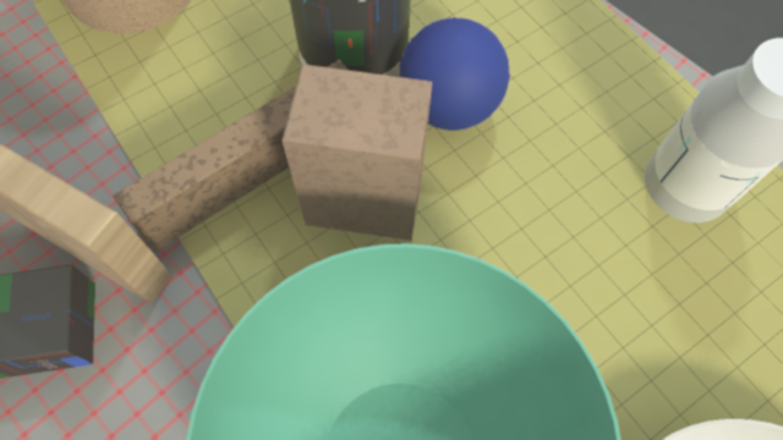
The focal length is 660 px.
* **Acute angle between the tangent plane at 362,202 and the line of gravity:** 0°
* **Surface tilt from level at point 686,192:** 90°
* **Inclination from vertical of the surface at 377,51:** 0°
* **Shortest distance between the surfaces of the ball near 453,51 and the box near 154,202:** 21 millimetres
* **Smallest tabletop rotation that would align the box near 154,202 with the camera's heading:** 51°
